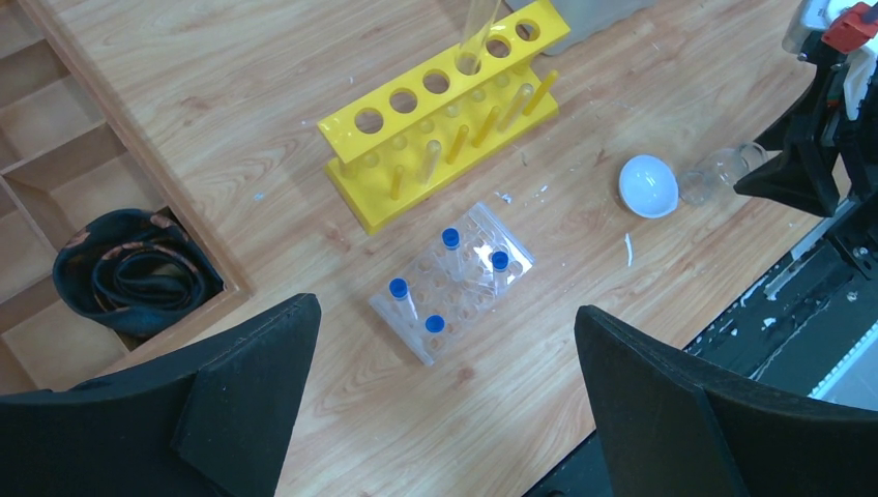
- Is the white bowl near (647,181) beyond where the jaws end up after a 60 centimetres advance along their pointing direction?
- no
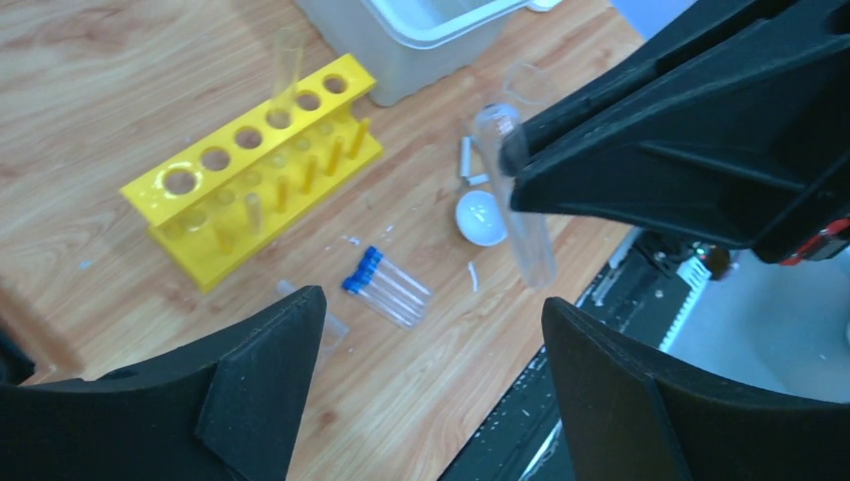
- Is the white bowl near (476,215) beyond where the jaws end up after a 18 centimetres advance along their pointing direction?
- yes
